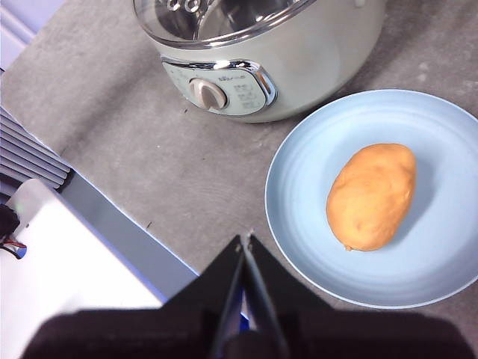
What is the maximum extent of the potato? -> 9 centimetres.
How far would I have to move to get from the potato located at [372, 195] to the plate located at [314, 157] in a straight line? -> 10 centimetres.
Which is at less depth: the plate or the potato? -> The potato.
